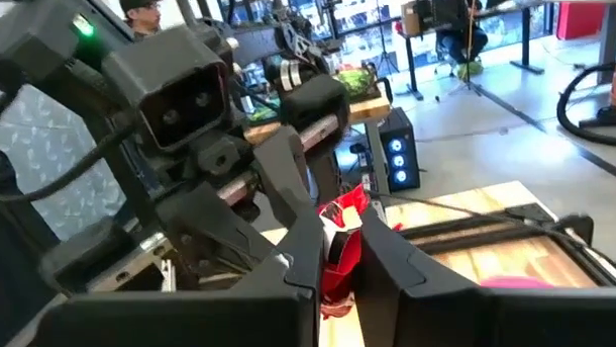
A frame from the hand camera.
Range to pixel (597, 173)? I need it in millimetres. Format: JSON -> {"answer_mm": 2015}
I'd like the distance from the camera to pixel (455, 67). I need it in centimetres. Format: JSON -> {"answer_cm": 445.5}
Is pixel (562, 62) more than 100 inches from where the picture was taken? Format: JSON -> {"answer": true}
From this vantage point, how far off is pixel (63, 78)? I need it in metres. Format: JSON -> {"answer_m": 0.178}
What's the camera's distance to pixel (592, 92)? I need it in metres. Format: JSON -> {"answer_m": 2.936}
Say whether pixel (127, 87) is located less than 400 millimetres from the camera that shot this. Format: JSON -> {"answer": true}
